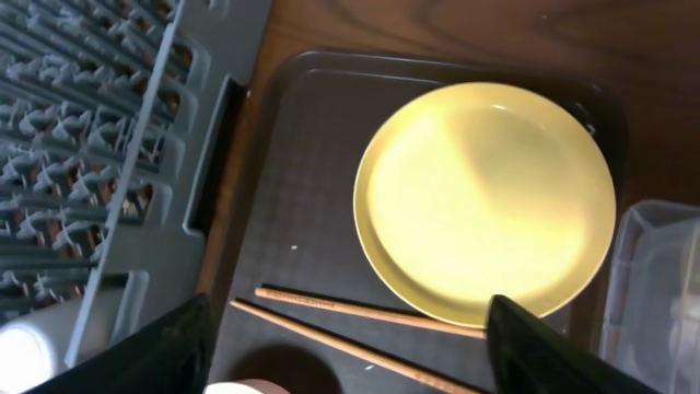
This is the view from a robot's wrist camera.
Measured from the camera, the yellow plate @ (488, 208) is 27.9 cm away.
In the real scene, the yellow plate @ (488, 208) and the spot at pixel (415, 368) are separated by 13.7 cm, point to point.
The spot at pixel (559, 261) lies at a distance from the spot at pixel (329, 111) of about 22.4 cm.
Comparing how far the spot at pixel (329, 111) and the spot at pixel (506, 165) are from the camera, the farther is the spot at pixel (329, 111).
